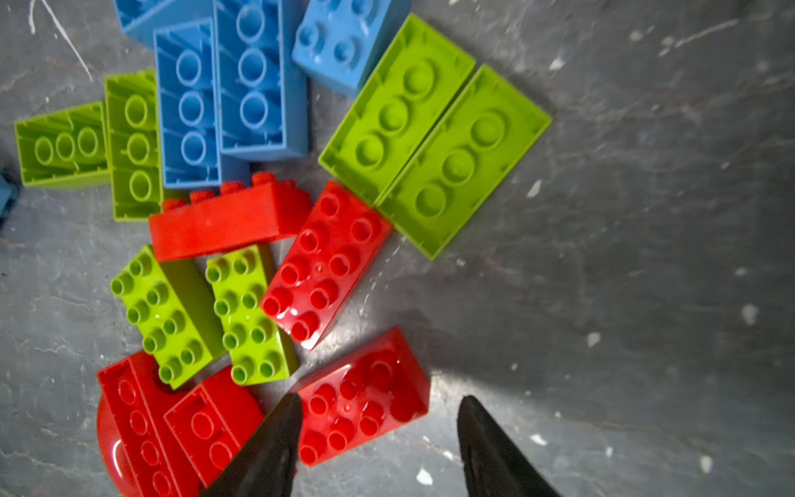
The red lego located at (343, 233) less wide than 0.059 metres? Reply YES or NO.

YES

Longest side of the red lego located at (343, 233) — how long?

0.062 metres

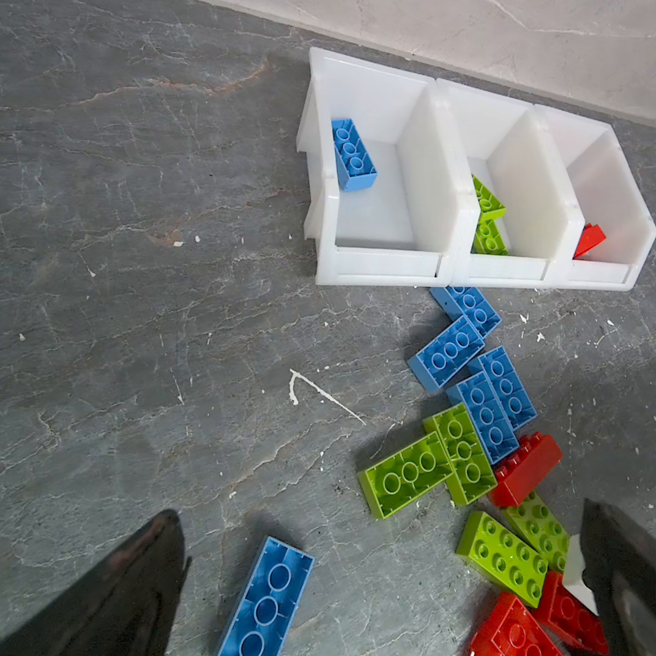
The green lego located at (494, 550) less wide than 0.07 metres? Reply YES or NO.

YES

